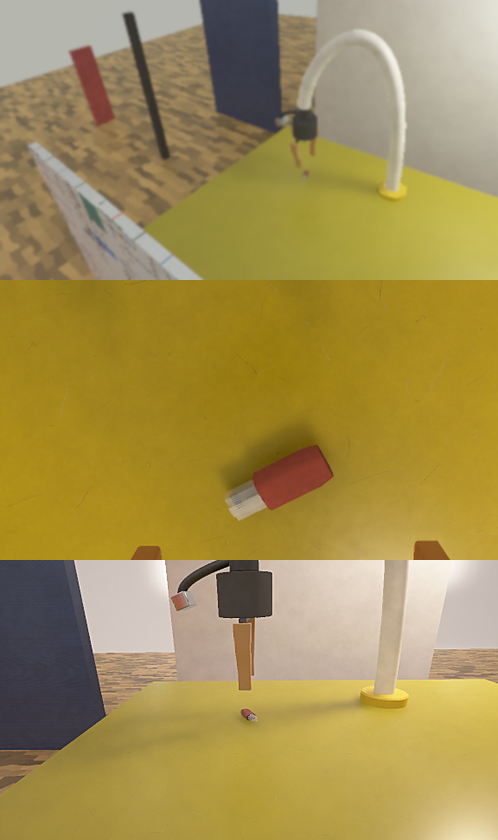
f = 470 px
Camera-to-plug at (280, 483) range? Give it in cm. Round it. Digits only. -> 20
Between the surface at (493, 296) and the plug at (280, 483), what's the distance? Give it in cm. Round it. Digits only. -> 11
The surface at (397, 399) is how far from the camera? Give it in cm. Round it. Digits only. -> 19
